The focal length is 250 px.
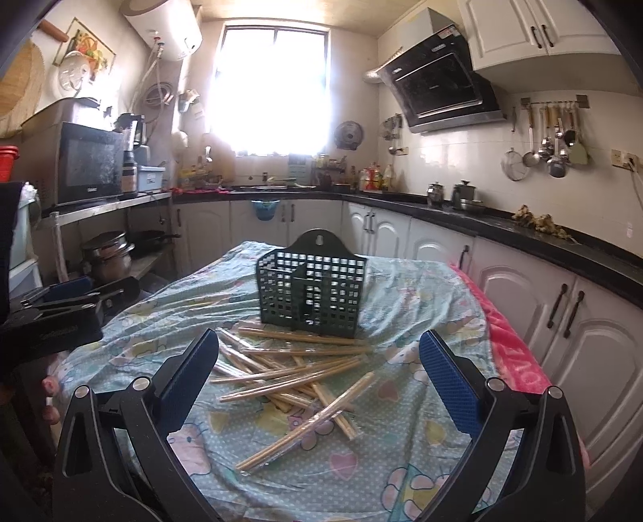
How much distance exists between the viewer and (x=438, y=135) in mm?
1456

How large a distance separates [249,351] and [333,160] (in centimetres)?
213.8

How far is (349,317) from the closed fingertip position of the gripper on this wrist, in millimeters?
259

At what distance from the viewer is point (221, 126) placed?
1903 millimetres

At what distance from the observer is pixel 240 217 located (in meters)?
1.634

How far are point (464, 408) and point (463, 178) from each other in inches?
63.50

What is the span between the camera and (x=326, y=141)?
7.051 feet

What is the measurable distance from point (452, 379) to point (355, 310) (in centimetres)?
29.9

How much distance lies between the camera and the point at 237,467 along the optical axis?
16.4 centimetres

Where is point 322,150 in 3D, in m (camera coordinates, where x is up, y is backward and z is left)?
(1.072, -2.173, -0.027)

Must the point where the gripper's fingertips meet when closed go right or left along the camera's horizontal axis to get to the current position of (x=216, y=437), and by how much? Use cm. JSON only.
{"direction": "left", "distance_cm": 11.0}

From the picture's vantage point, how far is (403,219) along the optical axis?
3.642 feet

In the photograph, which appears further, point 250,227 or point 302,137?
point 302,137

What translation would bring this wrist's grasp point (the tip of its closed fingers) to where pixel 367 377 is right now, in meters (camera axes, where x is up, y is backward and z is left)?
(-0.102, -0.146, -0.057)

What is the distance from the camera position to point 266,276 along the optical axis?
396 millimetres

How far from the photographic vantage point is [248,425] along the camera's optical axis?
0.220 m

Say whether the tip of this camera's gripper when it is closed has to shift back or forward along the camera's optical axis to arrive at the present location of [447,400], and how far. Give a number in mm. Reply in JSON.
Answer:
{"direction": "back", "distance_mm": 54}

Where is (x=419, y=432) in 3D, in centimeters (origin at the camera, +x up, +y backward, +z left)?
(-18.5, -20.8, -10.9)

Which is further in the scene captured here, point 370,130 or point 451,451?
point 370,130

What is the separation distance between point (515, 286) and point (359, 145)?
2.071 metres

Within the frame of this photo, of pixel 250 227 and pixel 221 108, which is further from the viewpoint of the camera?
pixel 221 108

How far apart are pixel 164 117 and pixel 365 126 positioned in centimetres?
187.0

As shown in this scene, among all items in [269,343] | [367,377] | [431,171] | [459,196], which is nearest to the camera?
[367,377]

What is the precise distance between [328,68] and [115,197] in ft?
7.560

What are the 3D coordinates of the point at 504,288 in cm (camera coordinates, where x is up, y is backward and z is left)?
(-7.4, -59.1, -55.7)

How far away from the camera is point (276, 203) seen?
158.6cm

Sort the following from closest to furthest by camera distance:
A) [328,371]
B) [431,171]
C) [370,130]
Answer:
[328,371], [431,171], [370,130]
